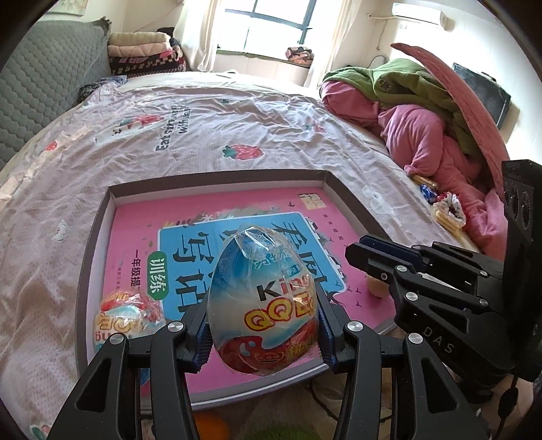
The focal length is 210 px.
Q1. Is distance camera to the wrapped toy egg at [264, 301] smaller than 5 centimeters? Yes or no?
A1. no

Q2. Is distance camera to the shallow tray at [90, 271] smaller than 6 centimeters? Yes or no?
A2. no

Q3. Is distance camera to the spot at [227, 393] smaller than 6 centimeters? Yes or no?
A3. no

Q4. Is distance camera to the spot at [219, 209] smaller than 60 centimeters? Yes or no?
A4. yes

